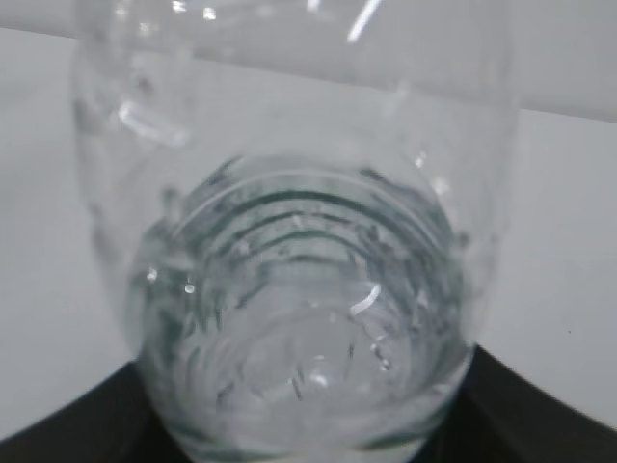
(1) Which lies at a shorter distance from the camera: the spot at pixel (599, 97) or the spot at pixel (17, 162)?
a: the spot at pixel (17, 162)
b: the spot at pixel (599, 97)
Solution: a
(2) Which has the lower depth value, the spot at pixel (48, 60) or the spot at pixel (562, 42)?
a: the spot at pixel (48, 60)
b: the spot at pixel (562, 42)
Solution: b
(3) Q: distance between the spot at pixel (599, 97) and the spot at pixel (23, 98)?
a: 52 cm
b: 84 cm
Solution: a
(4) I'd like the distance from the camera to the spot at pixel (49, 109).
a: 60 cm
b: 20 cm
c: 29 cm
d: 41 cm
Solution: d
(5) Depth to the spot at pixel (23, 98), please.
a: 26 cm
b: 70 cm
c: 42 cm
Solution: c
